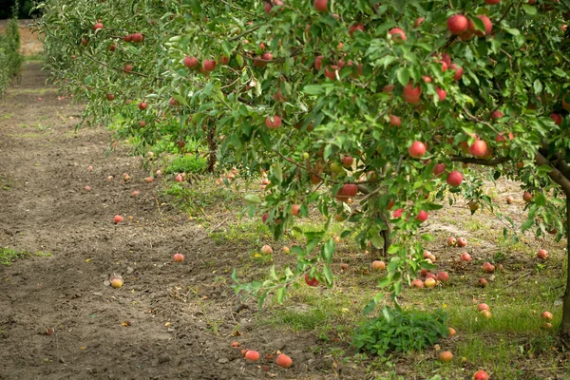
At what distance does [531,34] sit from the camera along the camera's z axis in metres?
5.94

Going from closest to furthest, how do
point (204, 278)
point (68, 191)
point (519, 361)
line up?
point (519, 361), point (204, 278), point (68, 191)

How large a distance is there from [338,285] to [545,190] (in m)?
2.42

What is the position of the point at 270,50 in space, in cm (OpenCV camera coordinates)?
(-8, -71, 700)

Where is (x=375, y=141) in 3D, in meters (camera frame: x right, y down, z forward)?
(0.39, -0.21, 5.85)

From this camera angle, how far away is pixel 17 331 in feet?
29.5

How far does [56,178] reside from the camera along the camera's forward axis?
1847 centimetres

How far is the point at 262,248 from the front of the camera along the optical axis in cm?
1144

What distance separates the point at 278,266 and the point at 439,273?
4.89 ft

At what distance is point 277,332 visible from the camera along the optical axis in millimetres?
8617

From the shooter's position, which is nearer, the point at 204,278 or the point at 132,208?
the point at 204,278

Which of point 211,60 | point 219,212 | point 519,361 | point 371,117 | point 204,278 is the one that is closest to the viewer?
point 371,117

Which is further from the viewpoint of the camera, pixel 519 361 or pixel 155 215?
pixel 155 215

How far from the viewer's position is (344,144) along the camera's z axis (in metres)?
4.87

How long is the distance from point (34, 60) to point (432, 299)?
49510 mm

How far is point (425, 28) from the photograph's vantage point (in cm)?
495

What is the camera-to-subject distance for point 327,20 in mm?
5152

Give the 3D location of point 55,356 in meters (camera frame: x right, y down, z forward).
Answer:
(-1.39, 1.01, 8.24)

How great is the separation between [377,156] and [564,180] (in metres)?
1.04

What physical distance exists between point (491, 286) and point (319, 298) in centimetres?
130

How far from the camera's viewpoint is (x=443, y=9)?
18.2ft

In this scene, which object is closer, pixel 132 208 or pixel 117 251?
pixel 117 251

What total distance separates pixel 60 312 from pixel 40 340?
3.14ft
